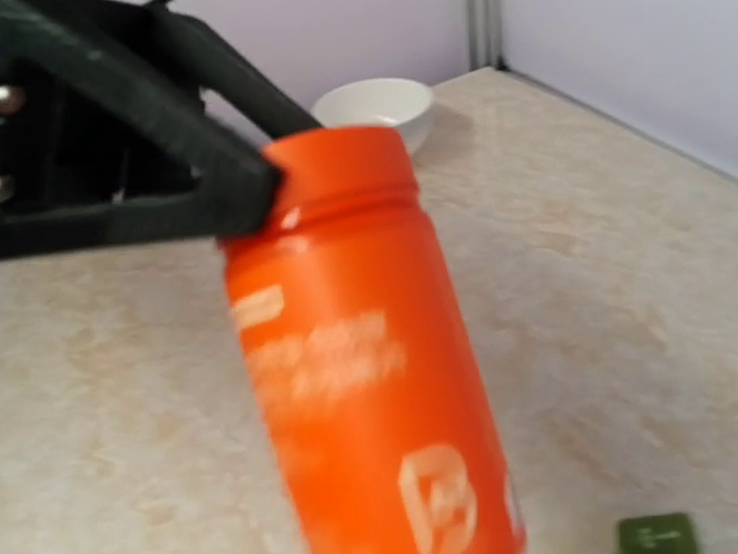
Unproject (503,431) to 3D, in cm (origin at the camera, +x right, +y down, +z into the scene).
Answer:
(8.5, 9.7, 43.0)

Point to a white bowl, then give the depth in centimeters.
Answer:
(376, 110), 71.8 centimeters

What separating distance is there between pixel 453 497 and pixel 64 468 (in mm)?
387

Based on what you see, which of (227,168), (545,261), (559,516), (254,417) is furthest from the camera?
(545,261)

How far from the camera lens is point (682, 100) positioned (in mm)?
673

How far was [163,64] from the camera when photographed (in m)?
0.205

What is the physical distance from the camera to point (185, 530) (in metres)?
0.399

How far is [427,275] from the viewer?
14.9 centimetres

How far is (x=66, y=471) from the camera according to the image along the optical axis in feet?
1.449

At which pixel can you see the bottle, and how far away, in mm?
[366, 374], 139 mm

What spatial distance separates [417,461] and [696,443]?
0.330 metres

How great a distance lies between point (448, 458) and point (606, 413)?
1.056 ft

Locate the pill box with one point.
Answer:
[660,545]

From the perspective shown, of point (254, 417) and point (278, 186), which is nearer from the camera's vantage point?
point (278, 186)

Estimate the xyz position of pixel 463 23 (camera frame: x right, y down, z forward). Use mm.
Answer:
(127, -336, 892)

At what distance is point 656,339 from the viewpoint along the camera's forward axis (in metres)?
0.473

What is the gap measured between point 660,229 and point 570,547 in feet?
1.021

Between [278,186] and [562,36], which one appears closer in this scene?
[278,186]

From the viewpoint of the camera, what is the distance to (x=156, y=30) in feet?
0.656

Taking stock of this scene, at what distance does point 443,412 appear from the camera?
0.469 ft
